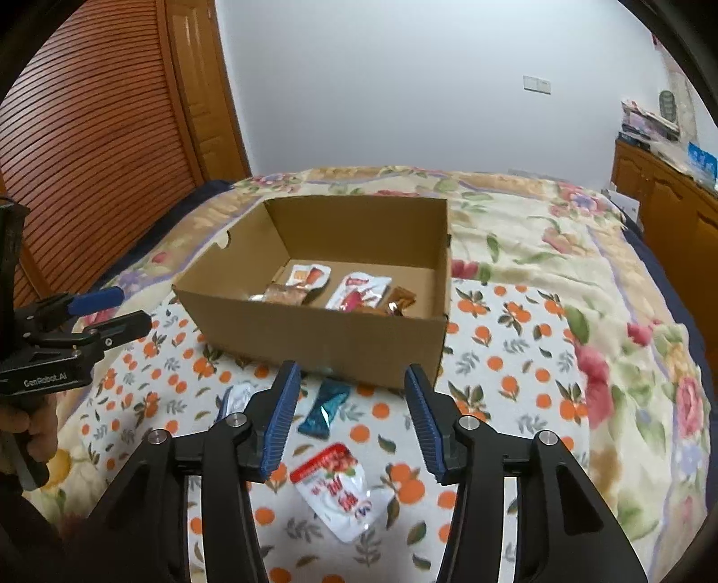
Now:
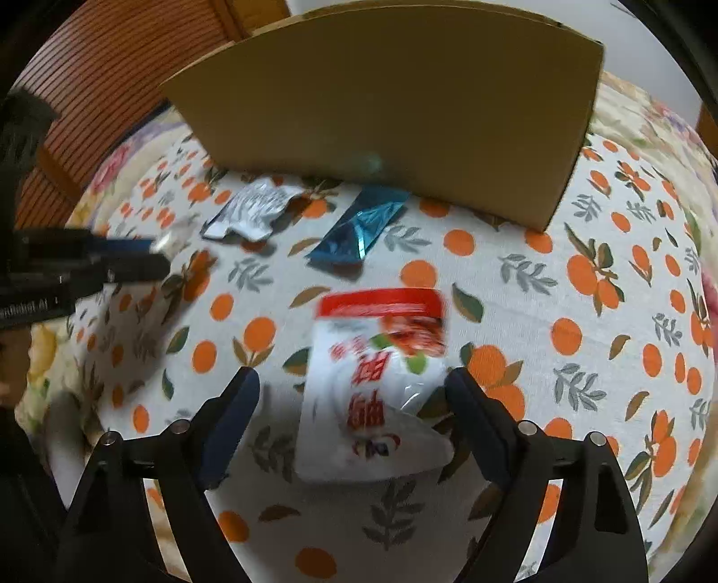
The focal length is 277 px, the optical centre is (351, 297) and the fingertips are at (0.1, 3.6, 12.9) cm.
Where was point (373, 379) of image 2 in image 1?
[340, 489]
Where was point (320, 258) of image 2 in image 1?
[305, 430]
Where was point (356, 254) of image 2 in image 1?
[325, 427]
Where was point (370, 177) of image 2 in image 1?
[326, 374]
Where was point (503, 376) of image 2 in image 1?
[410, 476]
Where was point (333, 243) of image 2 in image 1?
[311, 420]
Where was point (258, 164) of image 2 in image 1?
[249, 355]
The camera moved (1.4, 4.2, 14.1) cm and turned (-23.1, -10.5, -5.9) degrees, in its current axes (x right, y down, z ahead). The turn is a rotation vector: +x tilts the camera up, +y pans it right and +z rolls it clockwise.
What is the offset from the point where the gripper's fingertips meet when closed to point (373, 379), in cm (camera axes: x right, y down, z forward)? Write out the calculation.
Match in image 1: (340, 489)
Lens distortion: too large to triangulate
Estimated depth ≈ 10.8 cm
Right of the camera = (x - centre x) × depth / focal length = (373 - 351) × 10.8 / 277 = 0.9 cm
Down from the camera = (y - centre y) × depth / focal length = (379 - 297) × 10.8 / 277 = 3.2 cm
From the fingertips = (right, down, depth) - fingertips = (0.9, 3.2, 10.8) - (0.1, 3.6, 12.9) = (0.8, -0.4, -2.1) cm
Between the fingers? yes
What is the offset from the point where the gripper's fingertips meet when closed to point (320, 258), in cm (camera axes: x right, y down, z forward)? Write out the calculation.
Match in image 1: (305, 430)
Lens distortion: too large to triangulate
Estimated depth ≈ 15.5 cm
Right of the camera = (x - centre x) × depth / focal length = (320 - 351) × 15.5 / 277 = -1.7 cm
Down from the camera = (y - centre y) × depth / focal length = (258 - 297) × 15.5 / 277 = -2.2 cm
From the fingertips = (right, down, depth) - fingertips = (-1.7, -2.2, 15.5) - (0.1, 3.6, 12.9) = (-1.8, -5.8, 2.6) cm
Between the fingers? no
